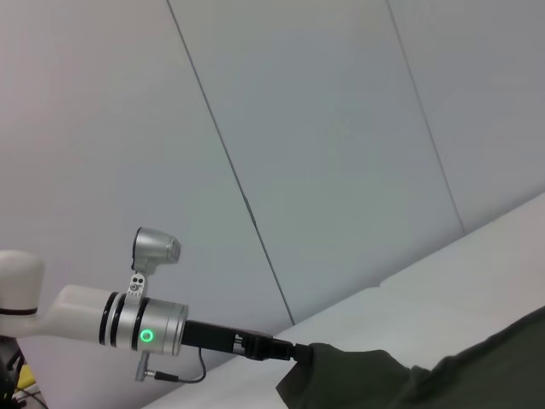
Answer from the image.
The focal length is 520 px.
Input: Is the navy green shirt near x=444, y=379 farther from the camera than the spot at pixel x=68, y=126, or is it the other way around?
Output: The spot at pixel x=68, y=126
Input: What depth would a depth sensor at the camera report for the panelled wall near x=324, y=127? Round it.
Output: About 0.92 m
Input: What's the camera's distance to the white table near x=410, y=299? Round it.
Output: About 0.79 m
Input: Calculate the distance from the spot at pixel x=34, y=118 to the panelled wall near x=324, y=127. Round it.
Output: About 0.47 m
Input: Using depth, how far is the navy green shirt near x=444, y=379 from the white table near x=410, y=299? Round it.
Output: About 0.27 m
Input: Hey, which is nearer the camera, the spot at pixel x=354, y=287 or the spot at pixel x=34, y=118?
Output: The spot at pixel x=34, y=118
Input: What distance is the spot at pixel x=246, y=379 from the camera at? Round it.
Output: About 0.75 m
